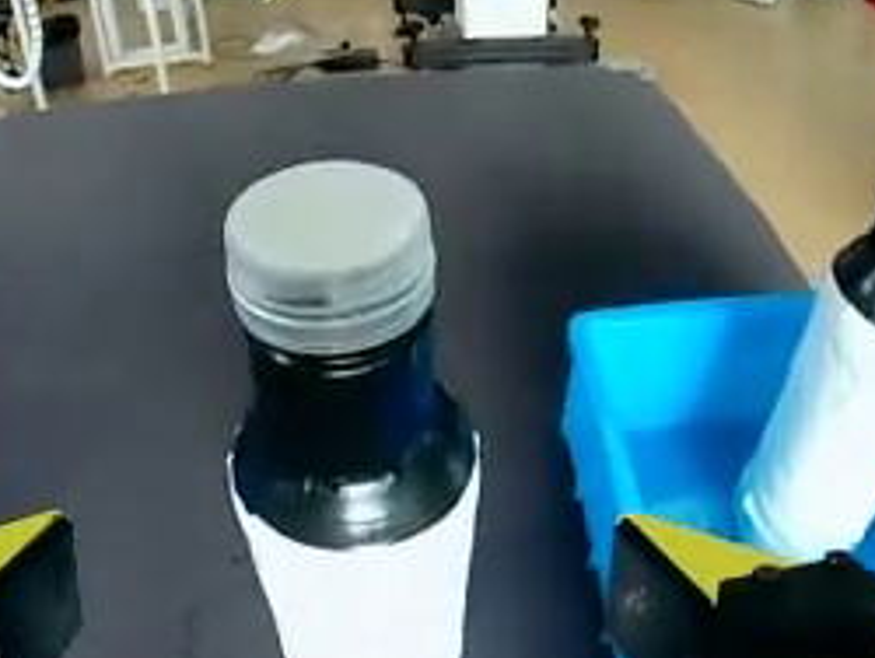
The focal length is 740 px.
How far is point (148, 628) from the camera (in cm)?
26.5
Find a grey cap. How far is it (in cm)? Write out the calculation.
Pixel: (327, 239)
Edge pixels: (225, 259), (432, 259)
Span in the image = 432 - 225 = 207 px
Real span ≈ 3.8 cm
Distance = focal length × real span / span in the image = 740 × 3.8 / 207 = 13.6 cm
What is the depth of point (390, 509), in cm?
15.7
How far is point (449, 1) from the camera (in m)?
2.710
